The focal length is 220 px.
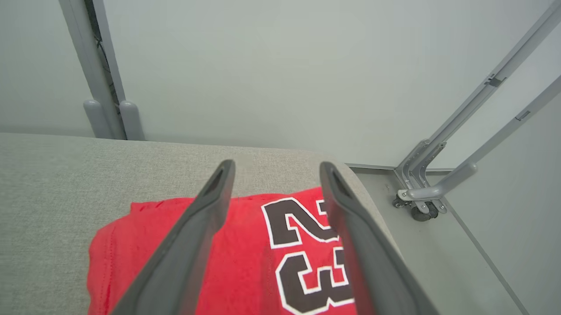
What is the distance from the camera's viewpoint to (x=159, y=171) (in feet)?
0.894

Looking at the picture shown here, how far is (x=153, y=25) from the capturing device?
41.8 cm

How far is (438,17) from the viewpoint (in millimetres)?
480

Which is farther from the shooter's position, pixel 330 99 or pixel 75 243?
pixel 330 99

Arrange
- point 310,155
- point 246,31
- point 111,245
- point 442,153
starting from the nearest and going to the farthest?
point 111,245
point 310,155
point 246,31
point 442,153

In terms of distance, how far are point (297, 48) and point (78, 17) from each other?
439mm

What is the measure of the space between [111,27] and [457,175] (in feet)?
3.400

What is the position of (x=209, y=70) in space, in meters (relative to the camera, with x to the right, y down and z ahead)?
(-0.164, -0.205, 0.499)

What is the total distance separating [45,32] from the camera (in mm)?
383

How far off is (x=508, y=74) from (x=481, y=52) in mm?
124

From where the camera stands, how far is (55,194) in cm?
21.6

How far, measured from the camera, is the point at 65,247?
184mm

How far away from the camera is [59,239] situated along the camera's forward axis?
0.614 feet

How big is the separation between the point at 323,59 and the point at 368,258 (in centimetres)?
53.6

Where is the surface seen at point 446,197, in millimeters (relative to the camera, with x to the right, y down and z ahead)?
(605, 146, 779)

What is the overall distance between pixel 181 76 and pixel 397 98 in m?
0.594

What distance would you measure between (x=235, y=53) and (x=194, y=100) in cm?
16.4

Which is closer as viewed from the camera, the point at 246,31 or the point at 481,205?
the point at 246,31

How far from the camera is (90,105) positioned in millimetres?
497

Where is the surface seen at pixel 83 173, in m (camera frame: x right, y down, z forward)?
(-0.229, 0.019, 0.243)

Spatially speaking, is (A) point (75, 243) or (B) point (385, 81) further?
(B) point (385, 81)

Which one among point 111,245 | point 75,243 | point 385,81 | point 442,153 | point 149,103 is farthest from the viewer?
point 442,153

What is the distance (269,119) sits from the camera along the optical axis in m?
0.626
